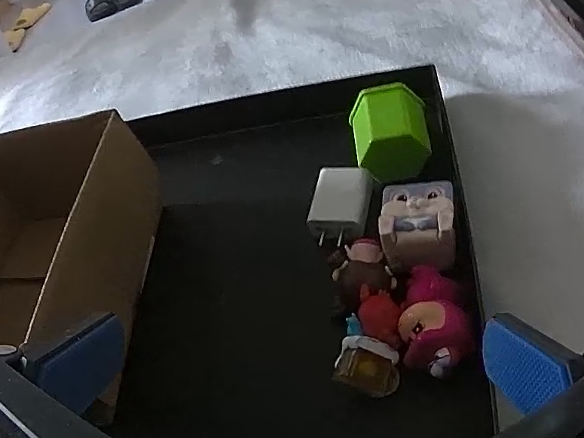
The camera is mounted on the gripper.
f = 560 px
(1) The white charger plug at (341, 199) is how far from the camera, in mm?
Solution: Approximately 337 millimetres.
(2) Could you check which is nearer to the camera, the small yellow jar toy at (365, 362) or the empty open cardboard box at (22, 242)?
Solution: The small yellow jar toy.
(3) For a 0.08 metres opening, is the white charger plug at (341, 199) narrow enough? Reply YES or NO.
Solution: YES
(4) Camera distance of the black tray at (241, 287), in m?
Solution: Close to 0.329 metres.
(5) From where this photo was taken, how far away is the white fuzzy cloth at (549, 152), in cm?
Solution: 33.4 centimetres, roughly.
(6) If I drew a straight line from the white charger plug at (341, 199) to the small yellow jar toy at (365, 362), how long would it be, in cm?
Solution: Best guess: 11.0 centimetres.
